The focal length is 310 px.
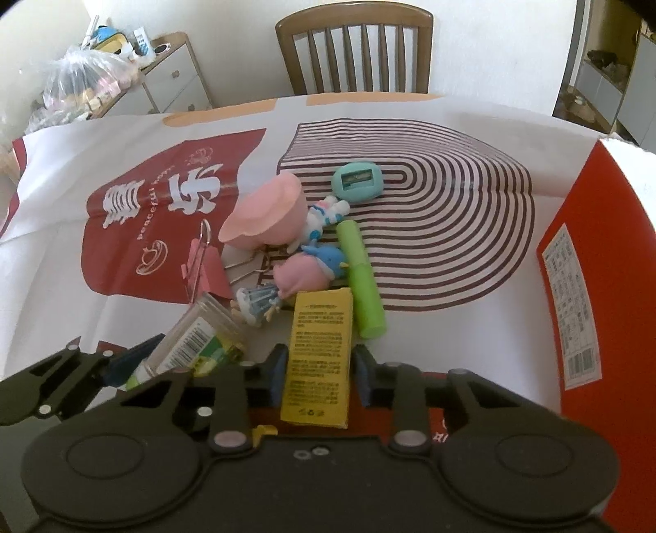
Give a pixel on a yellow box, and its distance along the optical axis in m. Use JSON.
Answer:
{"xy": [320, 361], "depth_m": 0.133}

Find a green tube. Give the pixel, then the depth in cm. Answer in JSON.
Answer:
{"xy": [363, 279], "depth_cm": 17.8}

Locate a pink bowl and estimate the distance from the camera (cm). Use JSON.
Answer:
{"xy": [267, 217], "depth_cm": 19.8}

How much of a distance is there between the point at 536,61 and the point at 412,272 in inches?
42.09

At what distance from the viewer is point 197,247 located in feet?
0.666

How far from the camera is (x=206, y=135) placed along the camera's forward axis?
32.1 centimetres

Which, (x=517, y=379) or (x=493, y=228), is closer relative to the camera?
(x=517, y=379)

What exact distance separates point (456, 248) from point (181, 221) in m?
0.227

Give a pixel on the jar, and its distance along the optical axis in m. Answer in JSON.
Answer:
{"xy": [192, 340], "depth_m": 0.149}

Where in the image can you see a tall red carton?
[591, 287]

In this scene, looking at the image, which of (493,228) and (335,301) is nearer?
(335,301)

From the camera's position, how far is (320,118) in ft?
0.984

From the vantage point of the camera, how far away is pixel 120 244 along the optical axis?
252 millimetres

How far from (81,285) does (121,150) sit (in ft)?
0.792

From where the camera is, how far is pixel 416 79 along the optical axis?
778 mm

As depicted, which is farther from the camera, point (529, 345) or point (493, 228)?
point (493, 228)

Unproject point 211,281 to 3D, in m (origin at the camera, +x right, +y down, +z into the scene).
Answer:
(-0.073, 0.001, 0.193)

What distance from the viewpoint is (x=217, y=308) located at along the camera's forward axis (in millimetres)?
159

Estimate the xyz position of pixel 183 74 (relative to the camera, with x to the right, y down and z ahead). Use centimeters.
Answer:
(-43.8, -64.8, 73.0)

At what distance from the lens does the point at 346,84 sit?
843 millimetres

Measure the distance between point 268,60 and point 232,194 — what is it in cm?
84.5

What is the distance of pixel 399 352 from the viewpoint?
0.559 ft

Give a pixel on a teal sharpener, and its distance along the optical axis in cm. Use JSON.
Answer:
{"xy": [356, 180], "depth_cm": 21.9}
